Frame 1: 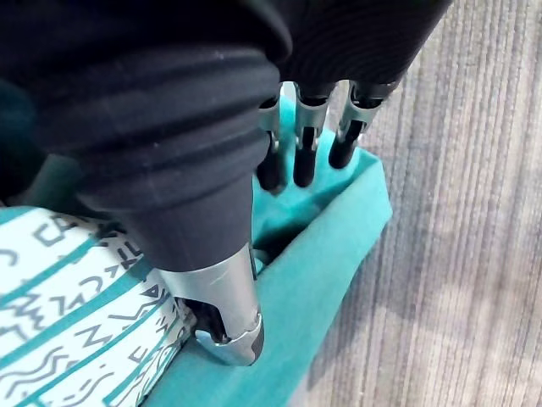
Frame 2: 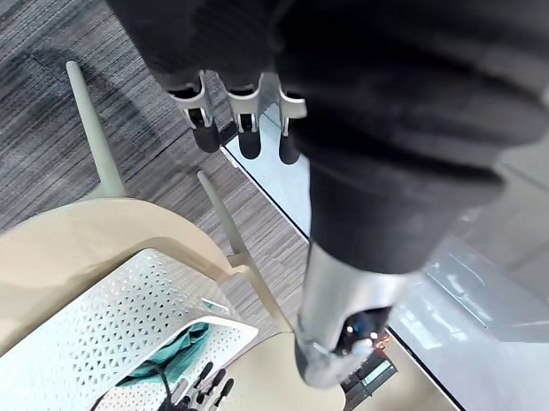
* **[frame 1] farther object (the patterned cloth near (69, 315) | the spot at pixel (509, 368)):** the spot at pixel (509, 368)
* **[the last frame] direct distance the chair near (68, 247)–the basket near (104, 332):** 4 inches
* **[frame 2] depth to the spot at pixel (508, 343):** 16 inches
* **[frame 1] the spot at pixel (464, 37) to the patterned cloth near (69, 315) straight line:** 15 inches
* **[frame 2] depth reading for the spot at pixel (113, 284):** 13 inches
